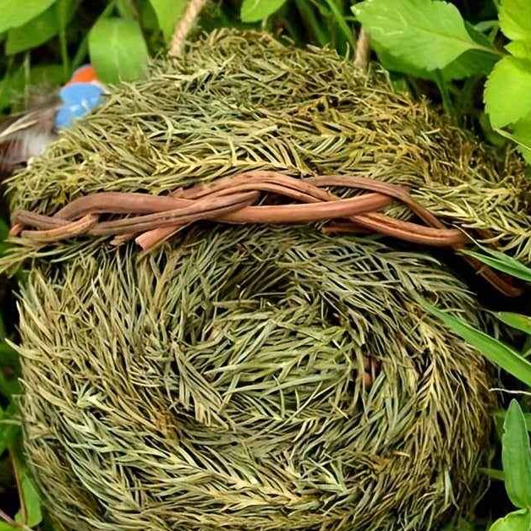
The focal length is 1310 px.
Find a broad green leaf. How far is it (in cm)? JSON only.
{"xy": [518, 459], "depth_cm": 46.6}
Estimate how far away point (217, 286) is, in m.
0.48
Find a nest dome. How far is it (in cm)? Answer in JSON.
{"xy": [255, 346], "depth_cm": 47.8}
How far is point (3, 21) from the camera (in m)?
0.55
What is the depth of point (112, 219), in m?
0.48
